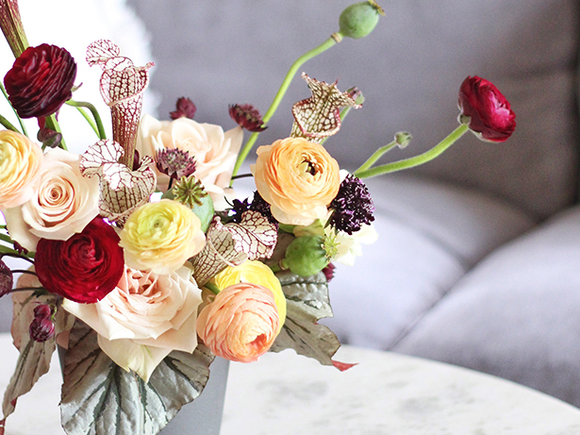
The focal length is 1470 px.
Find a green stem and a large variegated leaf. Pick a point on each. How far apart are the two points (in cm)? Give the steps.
Green stem: at (283, 91), depth ≈ 108.5 cm
Large variegated leaf: at (121, 399), depth ≈ 102.5 cm
Offset across the image ≈ 24.6 cm
Depth offset = 108.5 − 102.5 = 6.0 cm
Total distance = √(offset across the image² + depth offset²) = √(24.6² + 6.0²) = 25.3 cm
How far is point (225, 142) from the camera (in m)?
1.068
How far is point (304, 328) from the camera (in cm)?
108.4
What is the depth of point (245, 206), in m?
1.040
